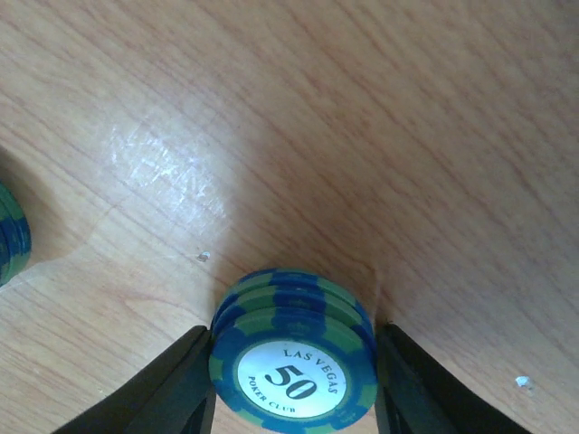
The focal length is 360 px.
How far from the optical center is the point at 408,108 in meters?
0.071

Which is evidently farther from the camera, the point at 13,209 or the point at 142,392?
the point at 13,209

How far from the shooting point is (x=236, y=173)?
0.263ft

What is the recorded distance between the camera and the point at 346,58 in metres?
0.068

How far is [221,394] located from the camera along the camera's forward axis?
8.4 cm

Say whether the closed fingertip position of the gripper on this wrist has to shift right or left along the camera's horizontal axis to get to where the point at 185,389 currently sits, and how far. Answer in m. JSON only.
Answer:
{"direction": "left", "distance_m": 0.022}

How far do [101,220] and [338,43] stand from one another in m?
0.069

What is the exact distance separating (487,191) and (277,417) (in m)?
0.072

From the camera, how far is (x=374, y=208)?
8.1 cm

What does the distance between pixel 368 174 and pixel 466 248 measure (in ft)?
0.098

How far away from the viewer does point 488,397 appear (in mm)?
102

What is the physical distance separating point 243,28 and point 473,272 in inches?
2.95

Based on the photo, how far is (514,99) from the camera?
6.8 cm

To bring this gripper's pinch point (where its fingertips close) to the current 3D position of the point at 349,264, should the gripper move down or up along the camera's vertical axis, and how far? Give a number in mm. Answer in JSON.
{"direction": "up", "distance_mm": 22}

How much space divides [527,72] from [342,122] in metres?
0.036

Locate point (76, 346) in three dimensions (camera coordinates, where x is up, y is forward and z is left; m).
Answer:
(-0.040, 0.109, 0.066)

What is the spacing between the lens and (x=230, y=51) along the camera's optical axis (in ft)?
0.228

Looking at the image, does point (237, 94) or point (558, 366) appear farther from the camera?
point (558, 366)

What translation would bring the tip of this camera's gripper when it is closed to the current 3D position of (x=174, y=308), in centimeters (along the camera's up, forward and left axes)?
(0.8, 0.3, 3.3)

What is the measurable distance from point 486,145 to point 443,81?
0.016 m

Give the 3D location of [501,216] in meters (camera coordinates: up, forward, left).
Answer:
(0.000, 0.079, -0.047)

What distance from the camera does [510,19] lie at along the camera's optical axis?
63mm

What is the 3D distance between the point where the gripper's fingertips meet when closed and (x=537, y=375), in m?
0.068

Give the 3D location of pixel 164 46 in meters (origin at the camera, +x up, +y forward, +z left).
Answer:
(0.034, 0.070, 0.025)
